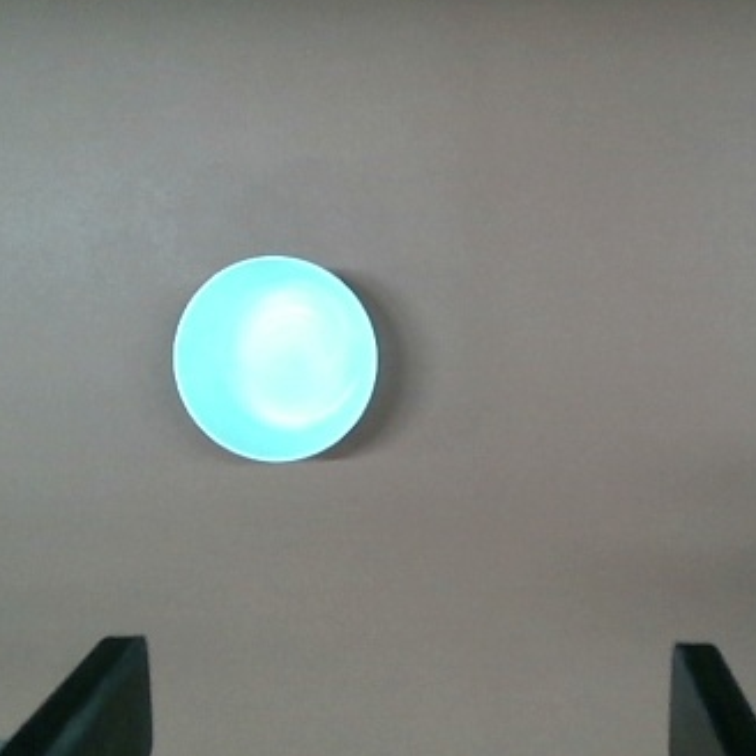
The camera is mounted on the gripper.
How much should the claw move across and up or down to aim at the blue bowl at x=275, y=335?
112 mm left, 15 mm up
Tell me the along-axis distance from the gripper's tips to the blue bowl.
about 401 mm
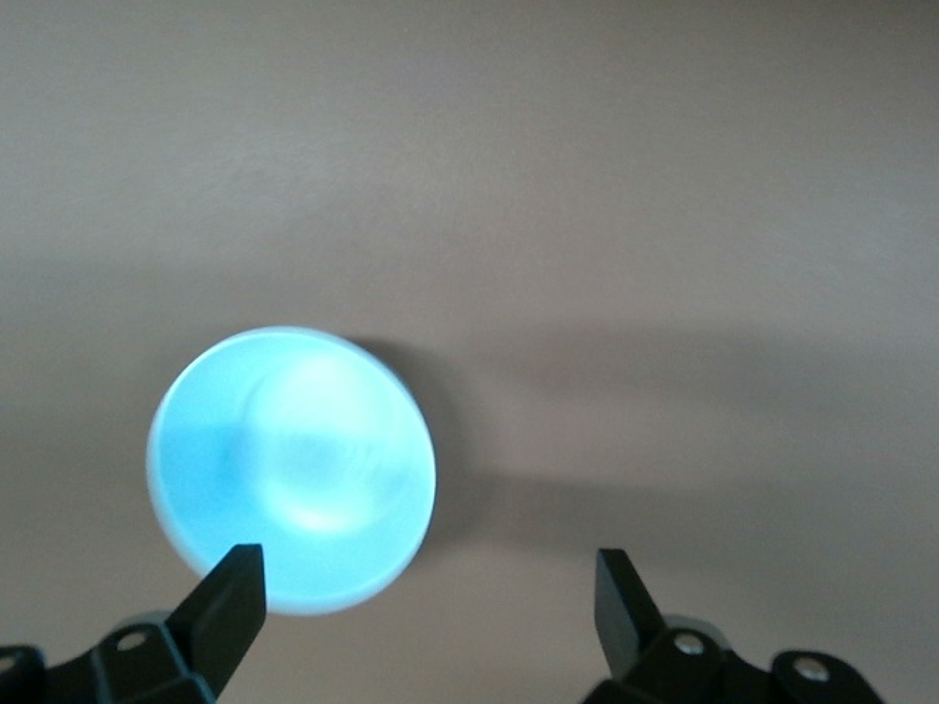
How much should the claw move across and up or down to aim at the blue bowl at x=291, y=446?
75 mm left, 3 mm up
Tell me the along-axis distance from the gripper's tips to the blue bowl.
about 110 mm
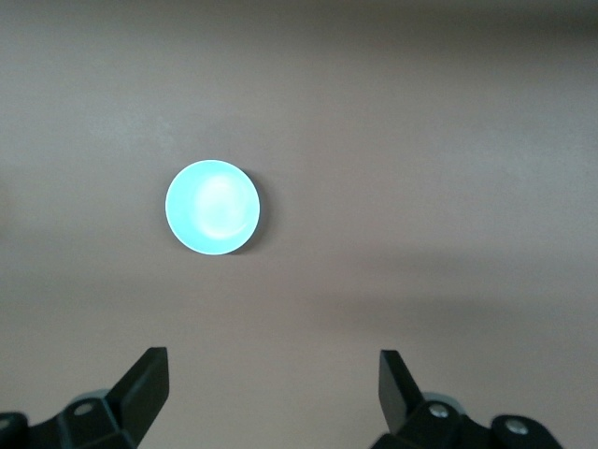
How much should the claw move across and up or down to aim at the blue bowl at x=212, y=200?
107 mm left, 55 mm up
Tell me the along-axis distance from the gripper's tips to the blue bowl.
about 341 mm
